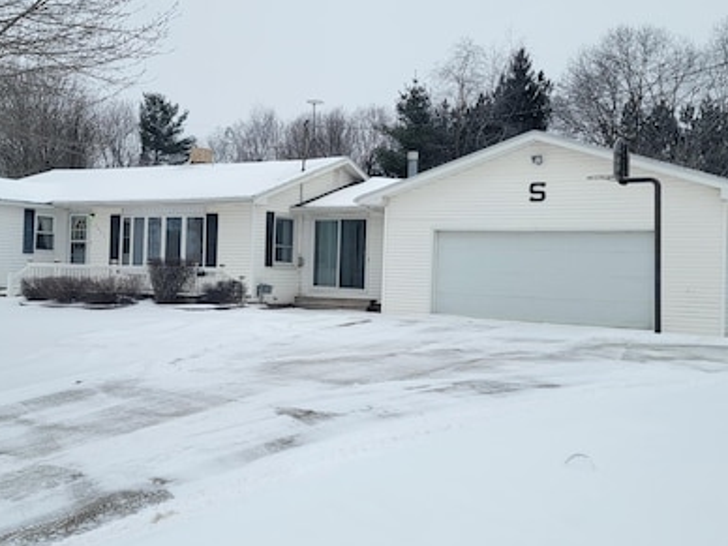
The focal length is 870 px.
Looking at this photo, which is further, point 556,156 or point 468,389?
point 556,156

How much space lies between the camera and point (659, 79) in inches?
1709

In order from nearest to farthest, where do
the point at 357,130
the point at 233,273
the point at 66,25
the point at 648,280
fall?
the point at 66,25 < the point at 648,280 < the point at 233,273 < the point at 357,130

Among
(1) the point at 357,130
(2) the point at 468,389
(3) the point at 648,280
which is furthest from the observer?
(1) the point at 357,130

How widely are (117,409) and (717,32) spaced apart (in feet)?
145

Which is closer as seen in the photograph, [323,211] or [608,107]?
[323,211]

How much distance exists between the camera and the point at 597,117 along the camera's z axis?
1694 inches

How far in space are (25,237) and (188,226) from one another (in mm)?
5060

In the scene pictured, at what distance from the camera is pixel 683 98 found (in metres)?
43.1

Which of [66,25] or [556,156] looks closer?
[66,25]

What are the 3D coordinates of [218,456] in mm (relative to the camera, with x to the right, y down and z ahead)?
(-1147, 1446, 6808)

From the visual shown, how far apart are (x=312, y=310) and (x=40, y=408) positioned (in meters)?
12.3

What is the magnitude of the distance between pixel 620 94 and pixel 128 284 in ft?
98.7

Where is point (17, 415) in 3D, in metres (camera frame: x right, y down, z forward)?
(-3.46, 1.43, 8.45)

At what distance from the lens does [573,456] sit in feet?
20.2

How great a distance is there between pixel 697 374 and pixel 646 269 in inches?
255

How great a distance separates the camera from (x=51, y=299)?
833 inches

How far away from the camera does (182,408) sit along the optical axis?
8744 millimetres

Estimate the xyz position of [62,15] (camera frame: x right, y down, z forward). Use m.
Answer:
(-2.86, -2.44, 7.93)

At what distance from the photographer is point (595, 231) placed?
57.8 feet

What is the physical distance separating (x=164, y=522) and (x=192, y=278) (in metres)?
16.7

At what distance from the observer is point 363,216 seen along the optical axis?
2244cm

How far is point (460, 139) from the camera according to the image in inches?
1612
